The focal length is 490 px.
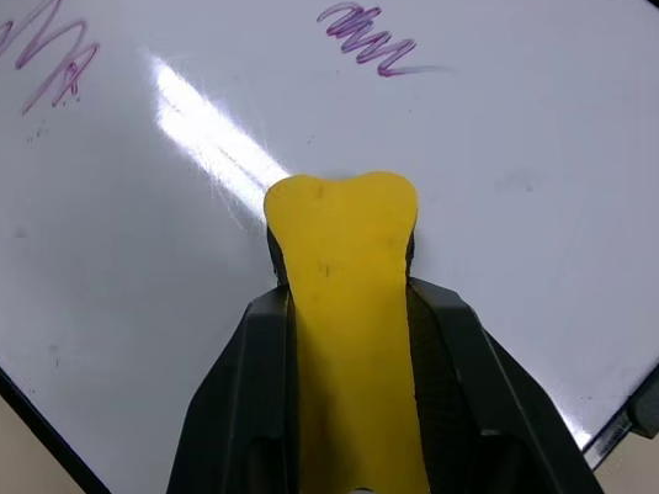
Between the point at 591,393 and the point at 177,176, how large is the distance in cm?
11.2

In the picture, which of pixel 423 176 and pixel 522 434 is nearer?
pixel 522 434

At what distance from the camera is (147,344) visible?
11.7 cm

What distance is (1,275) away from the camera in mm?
118

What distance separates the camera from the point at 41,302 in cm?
11.7

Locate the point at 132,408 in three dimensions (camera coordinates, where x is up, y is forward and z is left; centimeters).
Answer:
(-3.9, 11.3, 4.8)

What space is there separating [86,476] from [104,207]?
6.6 centimetres

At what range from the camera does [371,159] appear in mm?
126

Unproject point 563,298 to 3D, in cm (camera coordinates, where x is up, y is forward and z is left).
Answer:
(-1.2, 11.7, -5.5)

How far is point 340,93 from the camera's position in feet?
0.421

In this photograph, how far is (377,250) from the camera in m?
0.099

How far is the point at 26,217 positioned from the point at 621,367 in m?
0.149

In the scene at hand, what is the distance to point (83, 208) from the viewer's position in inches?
4.79

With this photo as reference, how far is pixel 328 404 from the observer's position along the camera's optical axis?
0.294 ft

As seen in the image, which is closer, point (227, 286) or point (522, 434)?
point (522, 434)

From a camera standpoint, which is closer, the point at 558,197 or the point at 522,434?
the point at 522,434

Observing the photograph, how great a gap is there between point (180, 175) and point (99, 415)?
0.206 feet

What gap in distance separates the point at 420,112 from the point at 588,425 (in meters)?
0.084

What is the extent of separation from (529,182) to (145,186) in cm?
9.7

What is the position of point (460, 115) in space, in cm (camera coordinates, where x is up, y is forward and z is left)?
(3.4, 12.7, -3.3)

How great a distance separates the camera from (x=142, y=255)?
0.120 m
